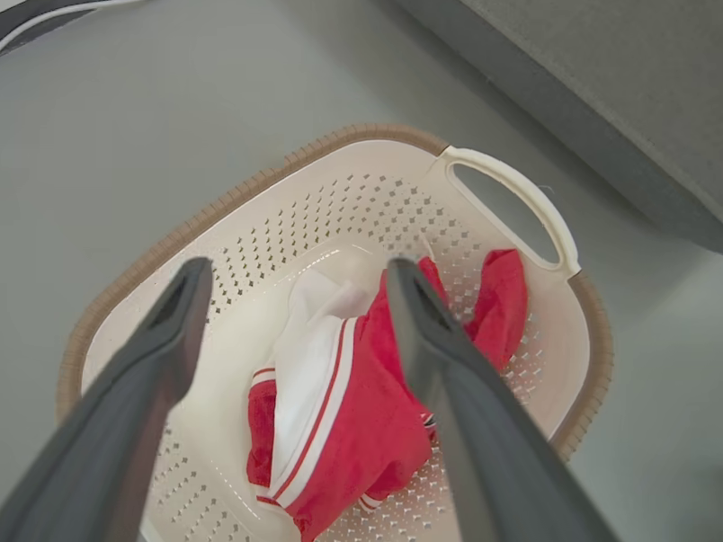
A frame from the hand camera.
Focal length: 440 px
The point at (386, 382) to the point at (551, 164), how far? (in millimetres)

302 mm.

How far back from the lens is the point at (650, 300)? (in millimetres)

432 mm.

Looking at this photo, what's the depth of the point at (386, 382)? (in millimetres)

264 mm.

quick check: the point at (556, 87) or the point at (4, 307) closer to cam?

The point at (4, 307).

How far does the camera sit from the point at (274, 40)? (in millimetres)

428 mm.

how far past the point at (657, 18) is the point at (551, 164), depth-wise
(in millimetres)

159 mm.

